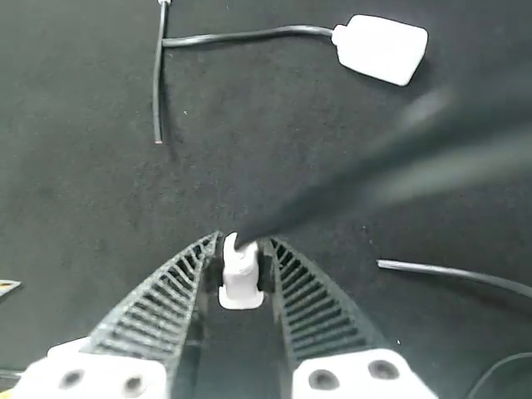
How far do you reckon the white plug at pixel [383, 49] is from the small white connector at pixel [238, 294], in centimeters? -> approx. 19 cm
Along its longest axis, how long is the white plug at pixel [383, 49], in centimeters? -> approx. 6 cm
